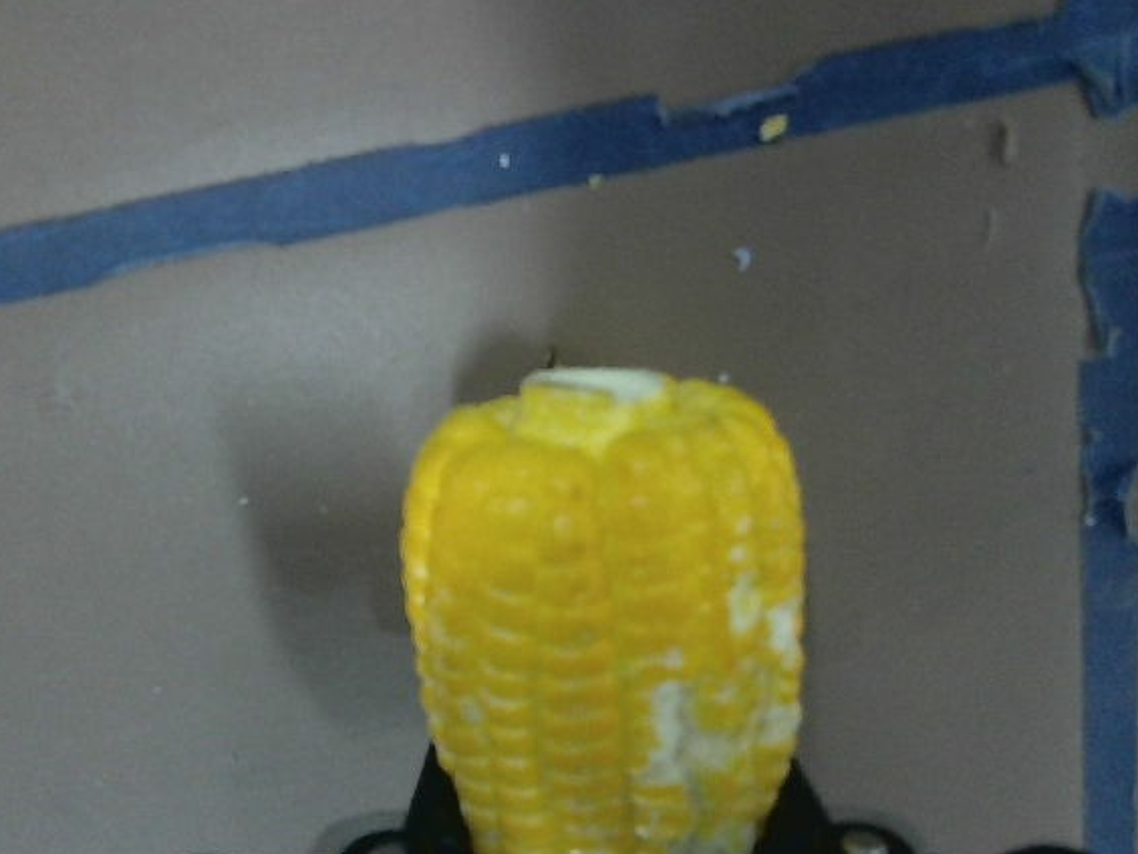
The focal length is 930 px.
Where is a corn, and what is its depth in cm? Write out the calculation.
Location: (605, 530)
Opposite edges: (415, 640), (798, 640)
Span in the image = 798 − 415 = 383 px
Physical span ≈ 4.7 cm
Depth = focal length × physical span ÷ span in the image = 930 × 4.7 ÷ 383 = 11.4 cm
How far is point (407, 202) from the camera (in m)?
0.13
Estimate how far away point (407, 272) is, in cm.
13.5
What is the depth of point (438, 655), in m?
0.11
